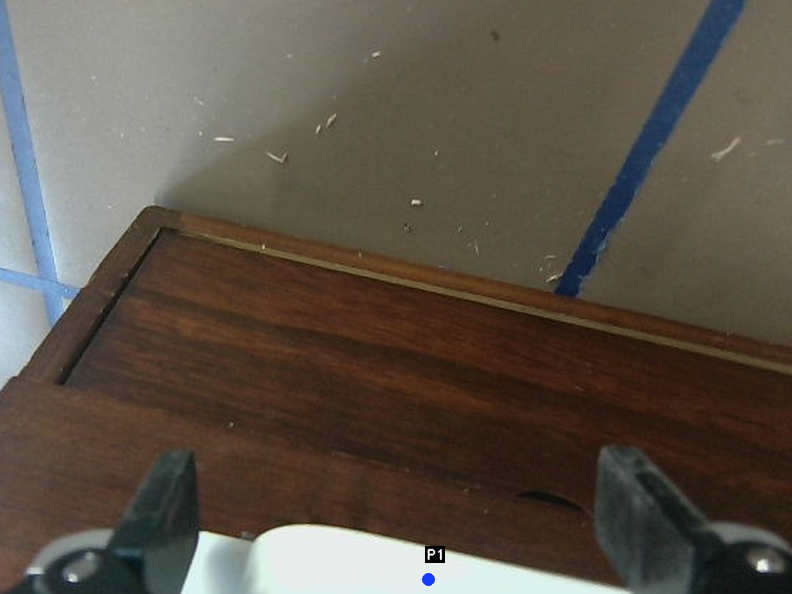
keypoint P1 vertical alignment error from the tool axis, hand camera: 2.9 cm down
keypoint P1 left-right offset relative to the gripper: 0.8 cm to the right
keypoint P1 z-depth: 15.8 cm
